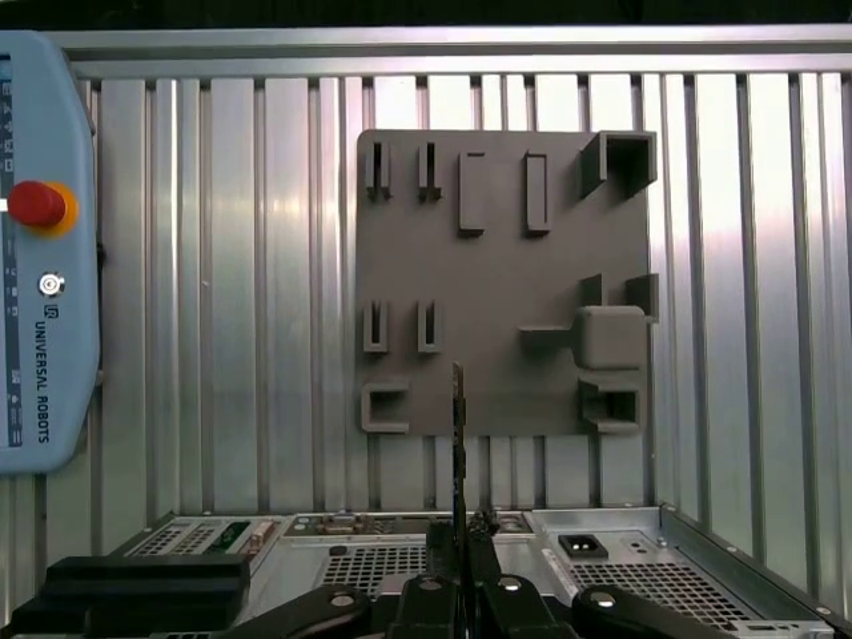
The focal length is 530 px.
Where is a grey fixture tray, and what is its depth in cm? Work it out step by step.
Location: (501, 246)
Endpoints: (505, 435), (507, 133)
Size in pixels = √((507 - 505)² + (435 - 133)²) = 302 px
Physical size ≈ 21.3 cm
Distance from the camera = focal length × physical size / size in pixels = 530 × 21.3 / 302 = 37.4 cm
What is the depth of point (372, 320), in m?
0.354
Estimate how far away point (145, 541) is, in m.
0.313
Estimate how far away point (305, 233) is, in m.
0.375
